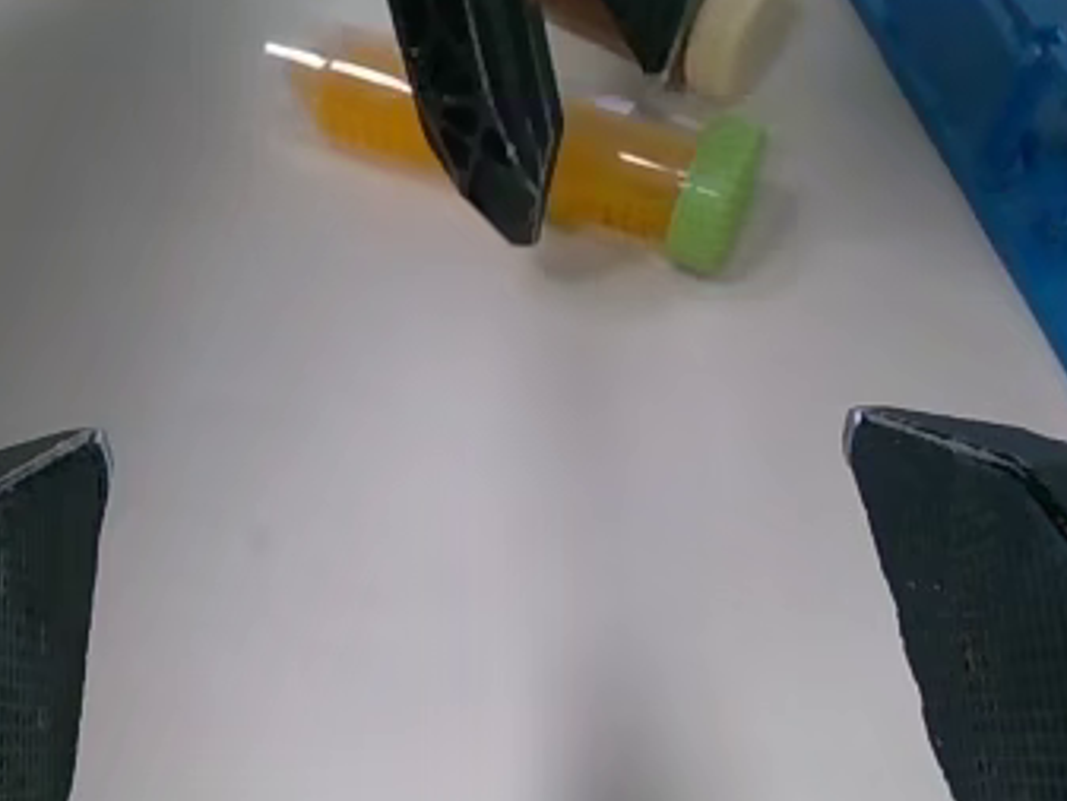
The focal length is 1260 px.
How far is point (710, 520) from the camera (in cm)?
23.1
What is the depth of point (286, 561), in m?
0.219
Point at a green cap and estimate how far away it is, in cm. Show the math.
Location: (713, 207)
Opposite edges: (689, 270), (745, 122)
Apparent size = √((745 − 689)² + (270 − 122)²) = 158 px
Actual size ≈ 3.3 cm
Distance = focal length × actual size ÷ apparent size = 1260 × 3.3 ÷ 158 = 26.3 cm
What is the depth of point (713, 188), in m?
0.265
